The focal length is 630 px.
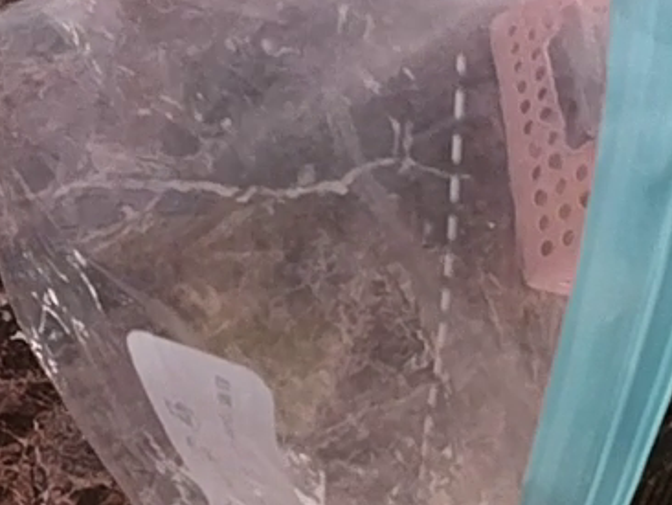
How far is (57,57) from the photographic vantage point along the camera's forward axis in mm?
233

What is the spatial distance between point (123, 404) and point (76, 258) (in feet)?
0.178

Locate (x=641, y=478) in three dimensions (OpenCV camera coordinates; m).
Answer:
(0.039, 0.029, 0.071)

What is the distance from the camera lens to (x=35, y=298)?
20.0cm

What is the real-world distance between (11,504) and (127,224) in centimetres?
10.7

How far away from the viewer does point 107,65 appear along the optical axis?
243 mm

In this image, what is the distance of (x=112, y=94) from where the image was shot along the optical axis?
9.45 inches

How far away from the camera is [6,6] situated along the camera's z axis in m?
0.228

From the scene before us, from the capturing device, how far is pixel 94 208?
222mm

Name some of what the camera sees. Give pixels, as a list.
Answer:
- bag [327, 305]

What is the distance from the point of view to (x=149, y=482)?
0.199m

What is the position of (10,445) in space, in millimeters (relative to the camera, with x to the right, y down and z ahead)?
(-107, 61, 180)

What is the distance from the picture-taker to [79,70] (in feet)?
0.774

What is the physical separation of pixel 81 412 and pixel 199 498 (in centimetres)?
5.0

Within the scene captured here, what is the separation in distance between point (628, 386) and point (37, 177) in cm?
21.5
